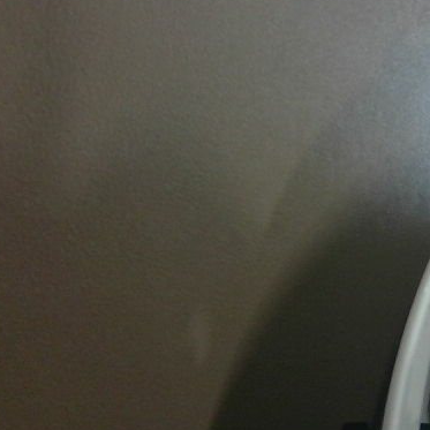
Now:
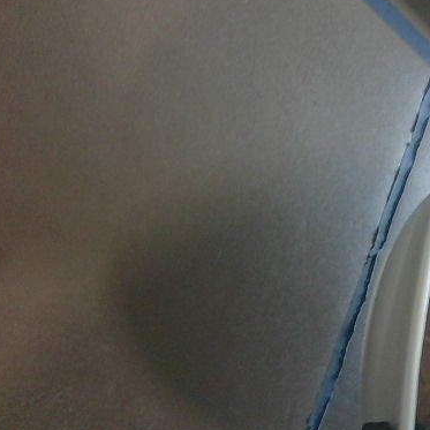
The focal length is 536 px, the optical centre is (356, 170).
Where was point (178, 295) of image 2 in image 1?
[374, 203]
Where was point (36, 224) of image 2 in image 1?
[237, 115]
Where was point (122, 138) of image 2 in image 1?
[311, 19]
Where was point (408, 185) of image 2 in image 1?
out of view
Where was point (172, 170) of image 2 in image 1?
[359, 58]
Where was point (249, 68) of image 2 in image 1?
out of view
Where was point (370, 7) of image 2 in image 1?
out of view
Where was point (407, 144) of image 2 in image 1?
out of view
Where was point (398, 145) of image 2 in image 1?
out of view
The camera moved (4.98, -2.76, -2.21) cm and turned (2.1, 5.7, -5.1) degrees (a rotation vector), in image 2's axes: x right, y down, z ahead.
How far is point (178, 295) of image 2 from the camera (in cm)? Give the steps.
Same point in image 1: (374, 203)
Lens distortion: small
With the camera's turn undone = (374, 203) rotated by (-2.1, -5.7, 5.1) degrees = (317, 222)
Disparity in x = 317 - 178 = 139 px
Pixels from centre = 317 - 356 = -39 px
Depth = (focal length × move right - pixels from centre × move ahead) / disparity = (536 × 4.98 - (-39) × (-2.21)) / 139 = (2669.28 - 86.19) / 139 = 2583.09 / 139 = 18.6 cm
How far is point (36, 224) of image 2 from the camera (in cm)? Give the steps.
Same point in image 1: (237, 115)
Lens distortion: small
With the camera's turn undone = (237, 115) rotated by (-2.1, -5.7, 5.1) degrees = (185, 121)
Disparity in x = 185 - 36 = 149 px
Pixels from centre = 185 - 356 = -171 px
Depth = (focal length × move right - pixels from centre × move ahead) / disparity = (536 × 4.98 - (-171) × (-2.21)) / 149 = (2669.28 - 377.91) / 149 = 2291.37 / 149 = 15.4 cm
